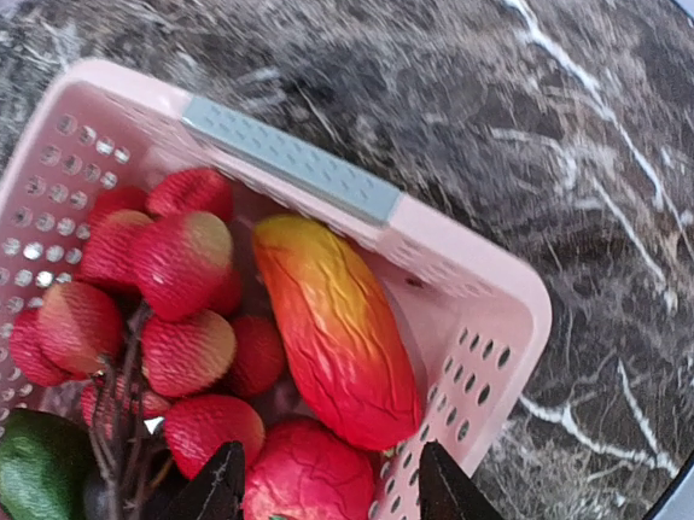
What distance is there between the surface at (x=221, y=384) and the surface at (x=594, y=70) in cm?
Answer:
27.7 cm
Looking at this photo, what's the depth of the surface at (x=594, y=70) in cm?
Answer:
21.4 cm
How far does the surface at (x=221, y=384) lie from the point of view of this shot in cm?
Answer:
16.0 cm
What depth would a depth sensor at the camera report for the surface at (x=464, y=1) in cm?
Answer:
21.5 cm
Depth estimate for the surface at (x=244, y=209), please. [cm]
Answer:
20.3 cm
What's the distance to the surface at (x=171, y=50) from the camera position in cm?
Answer:
21.4 cm
The surface at (x=231, y=13) is how far from the camera in cm?
Answer:
21.5 cm
Guess how far the surface at (x=379, y=126) is from the lens. [cm]
Answer:
21.2 cm
